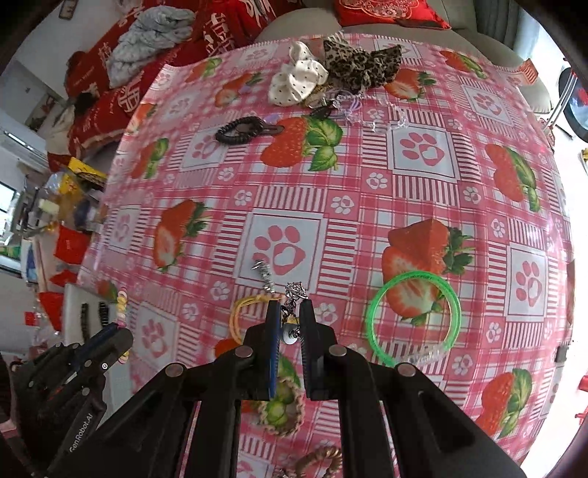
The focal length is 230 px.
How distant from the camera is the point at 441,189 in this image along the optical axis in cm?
16.6

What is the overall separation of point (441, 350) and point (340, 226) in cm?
13.5

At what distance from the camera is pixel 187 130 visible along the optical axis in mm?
284

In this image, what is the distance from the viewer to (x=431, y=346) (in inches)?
5.53

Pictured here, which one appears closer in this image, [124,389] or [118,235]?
[124,389]

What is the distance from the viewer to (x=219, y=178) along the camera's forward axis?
0.768ft

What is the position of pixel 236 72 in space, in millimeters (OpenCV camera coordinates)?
(-91, -317, 300)

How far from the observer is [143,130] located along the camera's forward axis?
33.9cm

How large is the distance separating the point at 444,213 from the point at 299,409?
0.680ft

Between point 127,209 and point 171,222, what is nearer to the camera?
point 171,222

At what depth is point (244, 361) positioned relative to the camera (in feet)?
0.239

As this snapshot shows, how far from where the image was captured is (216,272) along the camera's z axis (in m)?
0.207

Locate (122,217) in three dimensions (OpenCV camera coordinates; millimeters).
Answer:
(-257, -53, 280)

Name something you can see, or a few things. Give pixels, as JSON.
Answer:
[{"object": "silver dangle earring", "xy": [294, 294]}, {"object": "green bangle", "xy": [415, 316]}]

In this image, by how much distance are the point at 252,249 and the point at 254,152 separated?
0.111m

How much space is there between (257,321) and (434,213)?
0.589ft

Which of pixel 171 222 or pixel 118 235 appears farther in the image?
pixel 118 235

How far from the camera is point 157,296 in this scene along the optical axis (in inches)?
8.71
